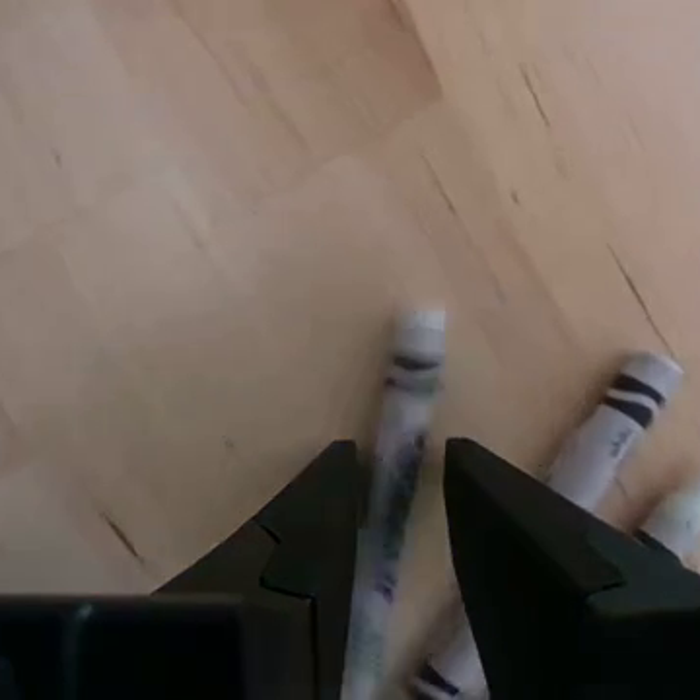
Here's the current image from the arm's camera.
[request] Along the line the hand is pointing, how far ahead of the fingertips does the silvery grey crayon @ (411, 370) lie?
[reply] Roughly 0.7 cm.
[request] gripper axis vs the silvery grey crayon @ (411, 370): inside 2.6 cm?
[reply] Yes.
